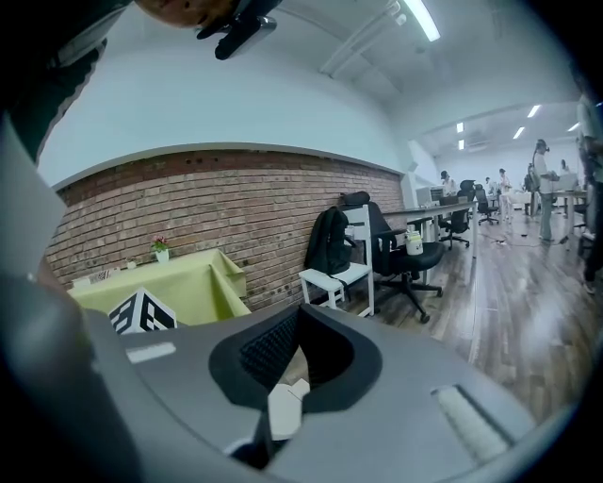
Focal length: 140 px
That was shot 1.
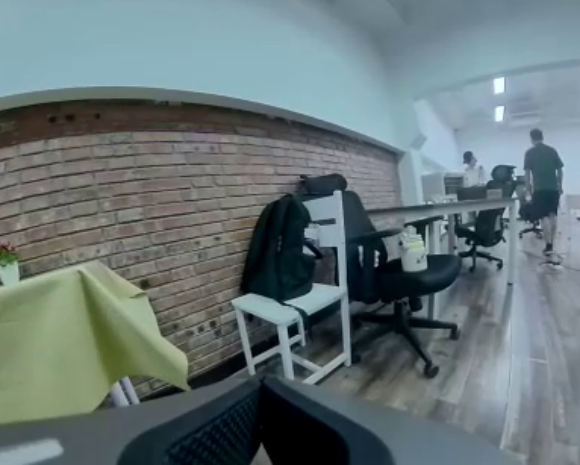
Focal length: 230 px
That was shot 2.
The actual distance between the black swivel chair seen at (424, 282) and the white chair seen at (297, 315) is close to 522 millimeters.
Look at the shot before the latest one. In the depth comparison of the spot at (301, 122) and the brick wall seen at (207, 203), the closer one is the brick wall seen at (207, 203).
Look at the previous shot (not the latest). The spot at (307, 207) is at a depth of 1231 millimeters.
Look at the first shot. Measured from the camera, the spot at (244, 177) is 952 millimeters away.
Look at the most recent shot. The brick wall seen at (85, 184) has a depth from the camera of 709 millimeters.
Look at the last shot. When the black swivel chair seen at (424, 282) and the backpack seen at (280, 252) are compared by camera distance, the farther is the backpack.
